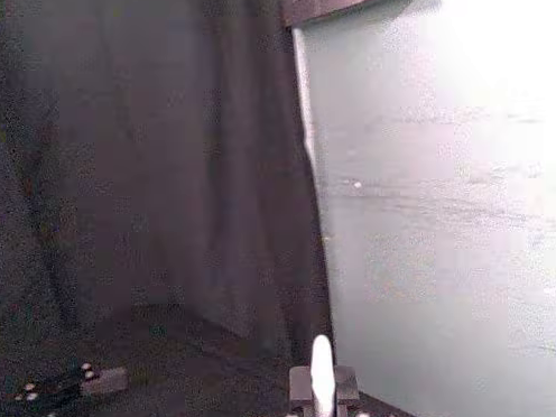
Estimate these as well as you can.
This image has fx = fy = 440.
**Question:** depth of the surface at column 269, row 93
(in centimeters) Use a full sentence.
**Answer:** The surface at column 269, row 93 lies at roughly 82.5 cm from the camera.

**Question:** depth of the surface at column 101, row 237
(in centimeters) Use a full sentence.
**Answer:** The surface at column 101, row 237 lies at roughly 77.0 cm from the camera.

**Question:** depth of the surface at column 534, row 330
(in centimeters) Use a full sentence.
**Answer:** The surface at column 534, row 330 lies at roughly 63.2 cm from the camera.

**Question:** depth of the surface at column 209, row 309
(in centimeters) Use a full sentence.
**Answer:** The surface at column 209, row 309 lies at roughly 87.6 cm from the camera.

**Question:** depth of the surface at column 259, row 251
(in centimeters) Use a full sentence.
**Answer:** The surface at column 259, row 251 lies at roughly 88.7 cm from the camera.

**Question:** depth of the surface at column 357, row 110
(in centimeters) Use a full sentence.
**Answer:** The surface at column 357, row 110 lies at roughly 77.7 cm from the camera.

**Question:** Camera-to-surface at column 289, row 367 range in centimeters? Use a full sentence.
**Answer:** Looking through the camera, the surface at column 289, row 367 is about 55.6 cm away.

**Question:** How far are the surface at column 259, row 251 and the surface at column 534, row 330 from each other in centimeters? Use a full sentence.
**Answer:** Measured point to point, the surface at column 259, row 251 and the surface at column 534, row 330 are 49.5 cm apart.

